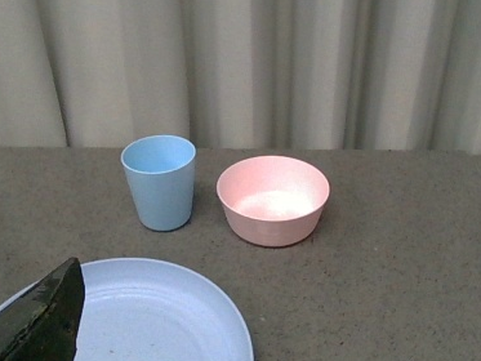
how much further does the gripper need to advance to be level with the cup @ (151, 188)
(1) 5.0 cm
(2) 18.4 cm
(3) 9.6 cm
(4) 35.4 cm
4
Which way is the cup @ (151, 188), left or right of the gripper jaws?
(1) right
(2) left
2
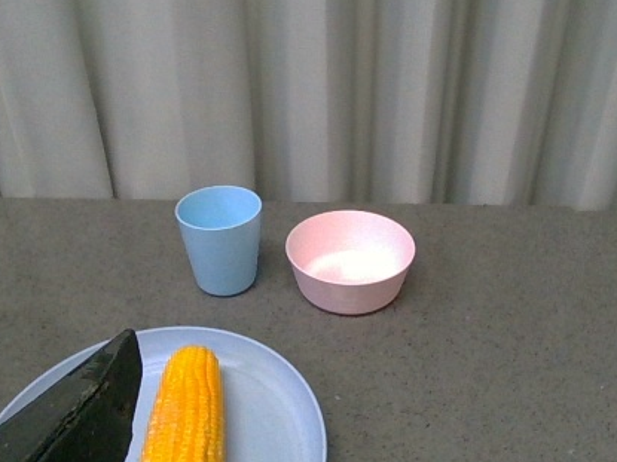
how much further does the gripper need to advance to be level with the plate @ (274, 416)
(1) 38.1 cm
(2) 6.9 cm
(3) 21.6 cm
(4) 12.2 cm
3
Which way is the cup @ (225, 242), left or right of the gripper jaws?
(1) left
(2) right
1
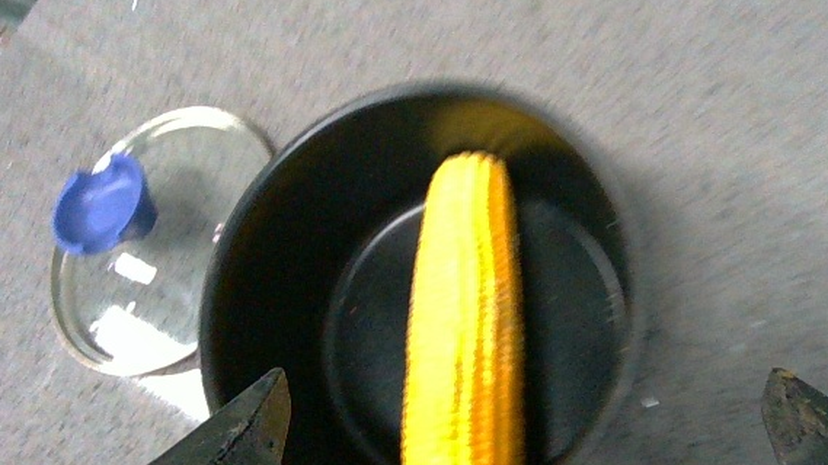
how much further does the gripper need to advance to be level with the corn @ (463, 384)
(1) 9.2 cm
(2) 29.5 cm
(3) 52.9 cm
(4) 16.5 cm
1
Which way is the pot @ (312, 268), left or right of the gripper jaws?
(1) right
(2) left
2
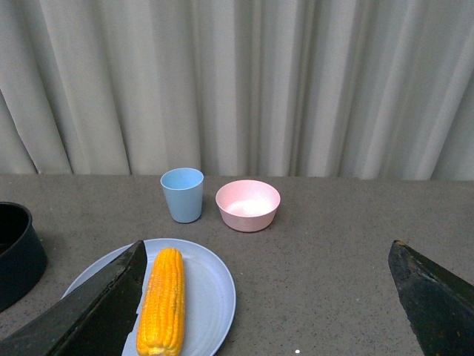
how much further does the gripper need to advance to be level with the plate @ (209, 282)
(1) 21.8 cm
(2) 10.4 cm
1
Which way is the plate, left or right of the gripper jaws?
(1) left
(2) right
1
